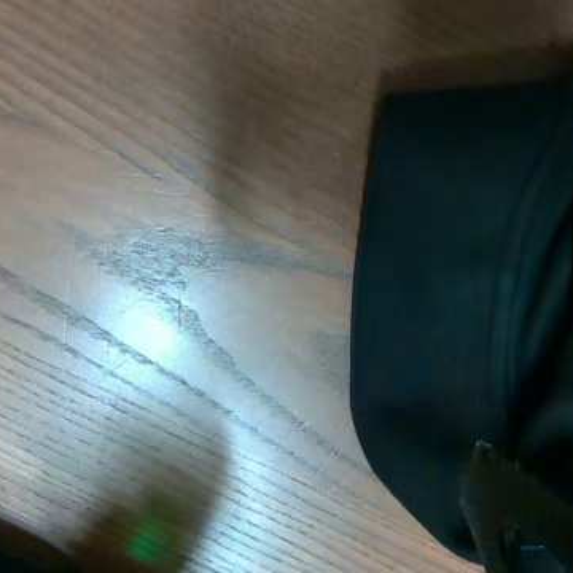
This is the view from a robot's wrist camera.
[INFO] offset from gripper axis to the black garment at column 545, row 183: 133 mm to the right; 19 mm up.
[INFO] forward gap from the fingertips along the gripper's pointing direction to the black garment: 135 mm.
